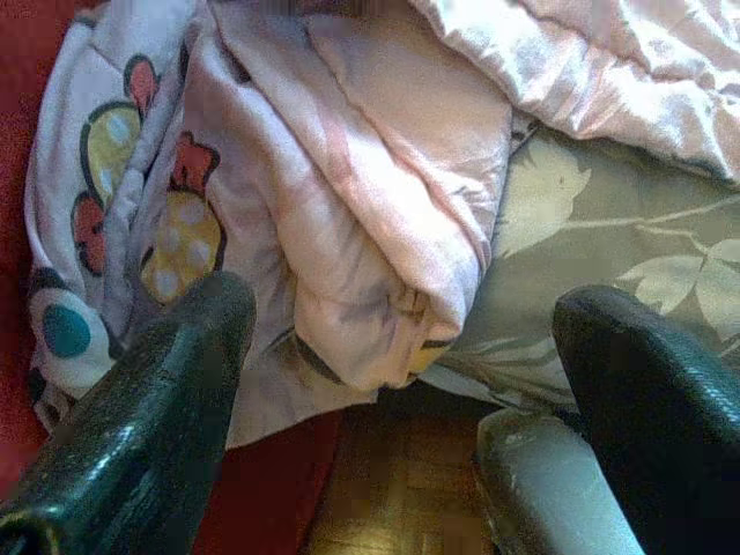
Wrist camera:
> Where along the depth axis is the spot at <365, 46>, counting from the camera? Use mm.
roughly 232 millimeters
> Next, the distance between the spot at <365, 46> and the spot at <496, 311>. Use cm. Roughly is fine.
roughly 16 centimeters
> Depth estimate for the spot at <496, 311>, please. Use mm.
roughly 274 millimeters
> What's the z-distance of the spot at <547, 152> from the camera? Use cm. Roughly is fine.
roughly 26 centimeters
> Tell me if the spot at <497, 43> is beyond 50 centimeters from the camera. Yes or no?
no
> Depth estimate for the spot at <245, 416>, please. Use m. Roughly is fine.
roughly 0.33 meters
